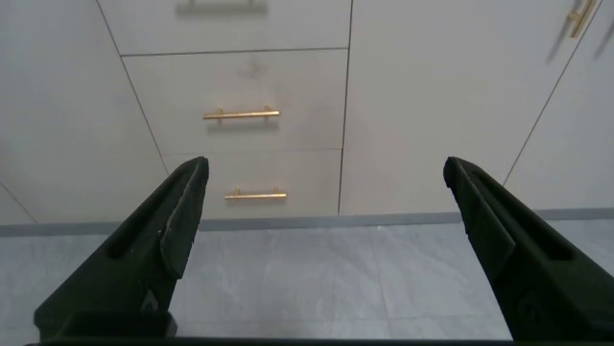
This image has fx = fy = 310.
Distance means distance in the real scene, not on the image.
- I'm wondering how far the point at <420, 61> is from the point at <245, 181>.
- ~48 centimetres
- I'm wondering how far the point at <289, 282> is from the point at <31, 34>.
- ~74 centimetres
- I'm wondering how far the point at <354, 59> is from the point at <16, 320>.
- ~104 centimetres
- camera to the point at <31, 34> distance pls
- ~55 centimetres
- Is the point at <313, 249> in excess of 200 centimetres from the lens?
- no
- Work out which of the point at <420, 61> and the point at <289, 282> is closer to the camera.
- the point at <420, 61>
